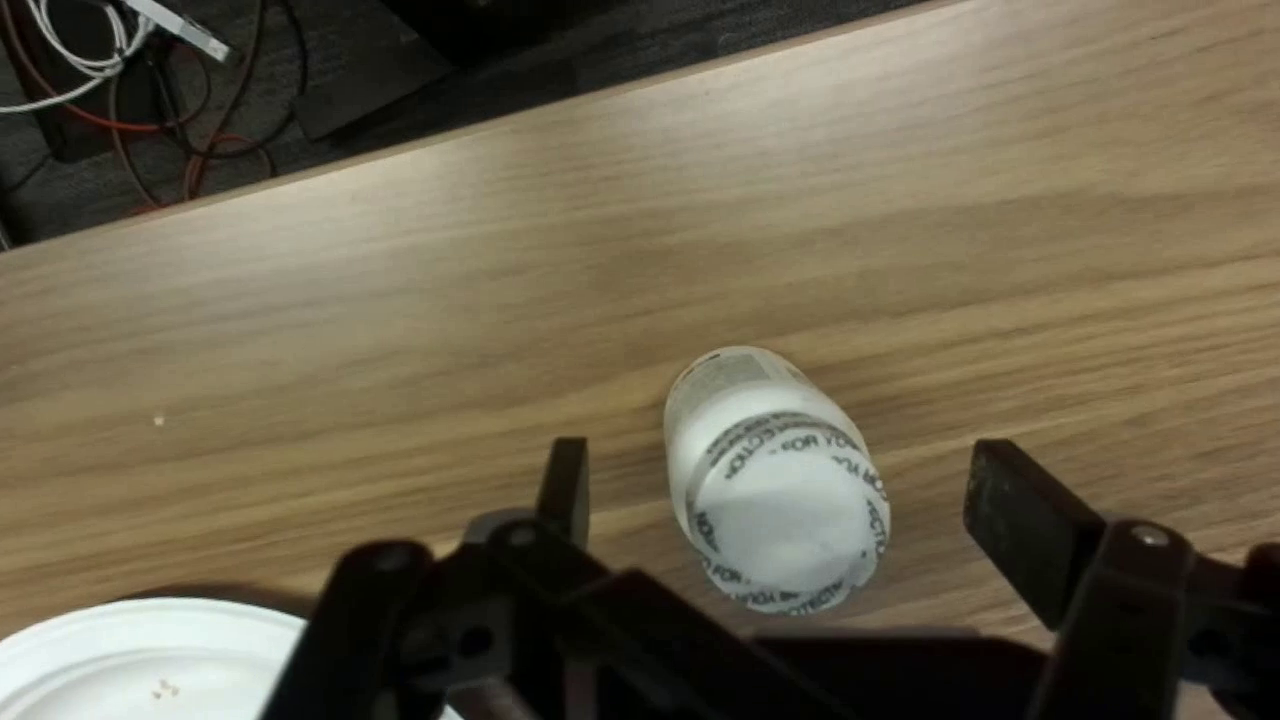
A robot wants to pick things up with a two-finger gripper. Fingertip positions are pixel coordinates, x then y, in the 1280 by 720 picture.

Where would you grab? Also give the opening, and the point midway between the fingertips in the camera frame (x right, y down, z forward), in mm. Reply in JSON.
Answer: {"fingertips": [[636, 523], [888, 409]], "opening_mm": 65, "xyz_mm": [28, 25, 174]}

